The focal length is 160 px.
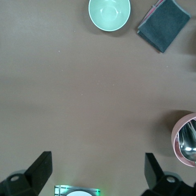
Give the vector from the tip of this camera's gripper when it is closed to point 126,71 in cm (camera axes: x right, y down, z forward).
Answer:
(9.9, -15.3, 38.0)

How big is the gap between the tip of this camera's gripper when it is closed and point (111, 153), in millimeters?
498

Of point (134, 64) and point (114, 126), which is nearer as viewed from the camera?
point (134, 64)

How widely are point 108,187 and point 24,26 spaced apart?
0.698 m

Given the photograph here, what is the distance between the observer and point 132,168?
2.114 ft

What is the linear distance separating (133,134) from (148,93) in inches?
6.75

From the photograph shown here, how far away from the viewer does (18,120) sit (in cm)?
61.6

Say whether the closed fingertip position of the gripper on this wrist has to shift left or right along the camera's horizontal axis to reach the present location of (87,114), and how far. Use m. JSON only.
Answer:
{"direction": "left", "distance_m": 0.041}

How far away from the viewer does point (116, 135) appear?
1.999 ft

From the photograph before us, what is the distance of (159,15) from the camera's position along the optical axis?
47.4 cm

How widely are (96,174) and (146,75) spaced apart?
1.489 feet

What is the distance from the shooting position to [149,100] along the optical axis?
566 mm

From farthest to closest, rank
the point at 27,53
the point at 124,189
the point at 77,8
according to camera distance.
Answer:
1. the point at 124,189
2. the point at 27,53
3. the point at 77,8

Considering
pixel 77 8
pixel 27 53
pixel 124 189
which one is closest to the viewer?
pixel 77 8

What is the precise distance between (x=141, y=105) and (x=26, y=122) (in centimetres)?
43.8

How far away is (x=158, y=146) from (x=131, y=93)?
24.8 centimetres

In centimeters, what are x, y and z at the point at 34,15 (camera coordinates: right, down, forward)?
(-20.1, -26.4, 51.6)

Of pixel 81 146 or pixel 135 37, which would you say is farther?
pixel 81 146

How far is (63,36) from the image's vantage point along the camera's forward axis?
0.527m

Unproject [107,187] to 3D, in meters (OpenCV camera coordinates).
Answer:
(0.044, 0.388, 0.677)

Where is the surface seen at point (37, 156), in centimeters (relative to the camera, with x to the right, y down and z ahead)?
(-24.2, 23.7, 65.4)

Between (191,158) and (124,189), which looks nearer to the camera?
(191,158)

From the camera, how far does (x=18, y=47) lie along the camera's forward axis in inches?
21.49

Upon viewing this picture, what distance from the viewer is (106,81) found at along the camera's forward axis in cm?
55.7

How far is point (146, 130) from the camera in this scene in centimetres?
59.7

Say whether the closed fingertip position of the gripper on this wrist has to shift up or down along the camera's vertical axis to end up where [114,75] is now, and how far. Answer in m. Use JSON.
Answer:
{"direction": "up", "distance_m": 0.138}

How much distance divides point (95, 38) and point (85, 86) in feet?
0.543
